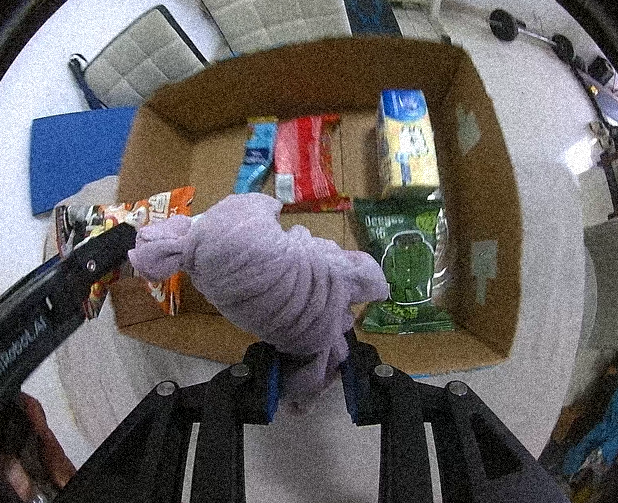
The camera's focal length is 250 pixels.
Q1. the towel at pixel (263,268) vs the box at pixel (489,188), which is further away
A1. That's the box.

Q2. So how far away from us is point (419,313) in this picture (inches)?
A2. Roughly 7.2 inches.

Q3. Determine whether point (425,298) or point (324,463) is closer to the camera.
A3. Point (425,298) is the nearer one.

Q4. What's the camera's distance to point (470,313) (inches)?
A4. I'd say 6.9 inches.

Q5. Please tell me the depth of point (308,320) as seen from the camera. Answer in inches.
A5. About 3.2 inches from the camera.

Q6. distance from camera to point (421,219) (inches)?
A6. Approximately 7.4 inches.

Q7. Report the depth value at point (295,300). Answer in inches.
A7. Depth: 3.1 inches.

